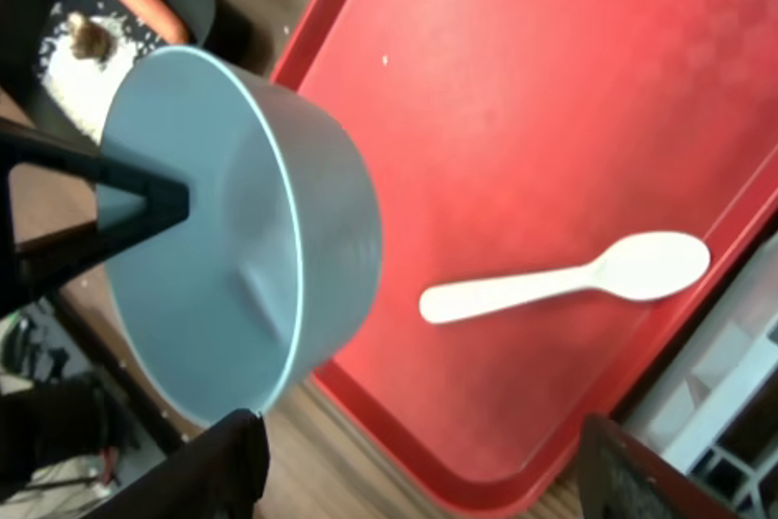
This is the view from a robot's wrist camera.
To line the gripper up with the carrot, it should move 20.4 centimeters to the left and 6.1 centimeters up.
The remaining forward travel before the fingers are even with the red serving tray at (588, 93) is 22.9 centimeters.
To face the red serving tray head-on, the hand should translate 9.3 centimeters to the right and 2.3 centimeters up.
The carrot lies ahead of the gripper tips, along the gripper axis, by 38.1 centimeters.
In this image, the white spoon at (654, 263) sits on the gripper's right.
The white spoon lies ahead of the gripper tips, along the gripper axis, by 16.7 centimeters.
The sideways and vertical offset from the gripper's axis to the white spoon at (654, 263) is 11.8 centimeters to the right and 5.0 centimeters down.
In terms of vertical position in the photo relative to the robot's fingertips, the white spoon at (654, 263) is further up.
